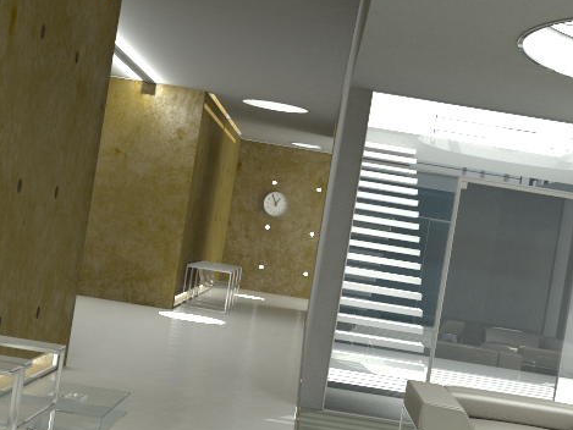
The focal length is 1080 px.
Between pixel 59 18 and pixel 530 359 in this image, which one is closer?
pixel 59 18

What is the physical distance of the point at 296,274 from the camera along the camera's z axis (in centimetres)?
2410

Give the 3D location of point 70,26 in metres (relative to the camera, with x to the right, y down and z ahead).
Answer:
(-1.52, -1.32, 7.74)

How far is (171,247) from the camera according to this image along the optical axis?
16.2 metres

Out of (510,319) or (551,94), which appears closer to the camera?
(551,94)

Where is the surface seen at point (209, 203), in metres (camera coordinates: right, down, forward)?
(-1.37, -0.20, 19.45)

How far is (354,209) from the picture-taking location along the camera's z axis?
29.6ft

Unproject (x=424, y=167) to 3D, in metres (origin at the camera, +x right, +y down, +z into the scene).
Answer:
(1.15, -0.39, 9.02)

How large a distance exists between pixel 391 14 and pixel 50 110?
272 cm

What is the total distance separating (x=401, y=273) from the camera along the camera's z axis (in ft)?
29.5

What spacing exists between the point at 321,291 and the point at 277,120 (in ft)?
33.2

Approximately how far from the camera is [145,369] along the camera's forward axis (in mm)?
9773

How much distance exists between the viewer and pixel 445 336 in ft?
29.4

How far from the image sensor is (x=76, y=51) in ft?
26.3

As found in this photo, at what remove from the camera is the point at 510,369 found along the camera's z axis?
893 centimetres

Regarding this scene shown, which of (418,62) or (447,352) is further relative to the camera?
(447,352)

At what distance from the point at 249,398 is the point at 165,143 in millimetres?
7844

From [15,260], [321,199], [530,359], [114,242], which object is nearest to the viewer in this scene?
[15,260]

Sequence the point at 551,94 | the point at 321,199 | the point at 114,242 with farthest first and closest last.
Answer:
the point at 321,199 → the point at 114,242 → the point at 551,94

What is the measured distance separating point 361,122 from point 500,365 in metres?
2.34

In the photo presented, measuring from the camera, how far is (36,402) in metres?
5.90

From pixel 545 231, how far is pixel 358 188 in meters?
1.60

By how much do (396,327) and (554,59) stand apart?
3.03m
